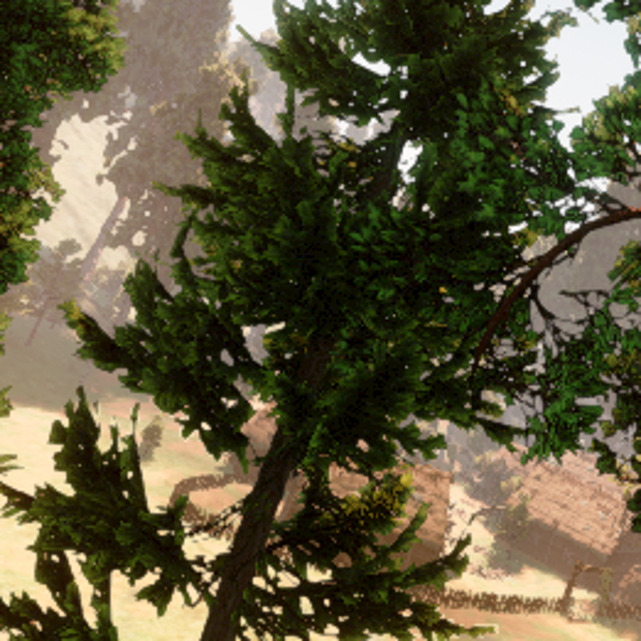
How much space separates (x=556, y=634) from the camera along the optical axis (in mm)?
59181

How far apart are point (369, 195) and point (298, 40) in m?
3.99

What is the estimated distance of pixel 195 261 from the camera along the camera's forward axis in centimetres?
2054

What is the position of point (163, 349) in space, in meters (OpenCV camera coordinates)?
(-3.07, 0.42, 17.98)

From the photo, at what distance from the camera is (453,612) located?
193ft

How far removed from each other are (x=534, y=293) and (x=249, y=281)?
18.0ft

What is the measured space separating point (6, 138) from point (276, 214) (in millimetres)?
6112

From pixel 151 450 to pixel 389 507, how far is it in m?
58.2

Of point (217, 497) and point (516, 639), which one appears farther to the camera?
point (217, 497)

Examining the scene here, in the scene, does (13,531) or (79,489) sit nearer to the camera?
(79,489)

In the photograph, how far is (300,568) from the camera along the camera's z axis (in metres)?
20.0

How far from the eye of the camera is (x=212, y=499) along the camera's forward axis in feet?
233

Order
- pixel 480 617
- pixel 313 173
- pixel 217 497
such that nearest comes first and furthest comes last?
pixel 313 173, pixel 480 617, pixel 217 497

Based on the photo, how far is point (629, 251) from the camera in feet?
49.7

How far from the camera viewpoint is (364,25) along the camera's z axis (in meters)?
19.2

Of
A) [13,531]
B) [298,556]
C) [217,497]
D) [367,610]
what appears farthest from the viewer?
[217,497]

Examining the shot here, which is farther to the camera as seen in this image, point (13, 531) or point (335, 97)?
point (13, 531)

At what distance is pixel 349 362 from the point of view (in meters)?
15.7

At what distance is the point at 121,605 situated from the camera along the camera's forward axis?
46954 mm

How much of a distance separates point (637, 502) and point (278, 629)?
343 inches

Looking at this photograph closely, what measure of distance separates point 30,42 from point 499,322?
8.83 metres

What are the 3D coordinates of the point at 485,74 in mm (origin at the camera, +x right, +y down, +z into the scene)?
(3544, -5336, 16182)

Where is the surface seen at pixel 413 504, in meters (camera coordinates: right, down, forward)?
(8.33, 14.58, 68.92)
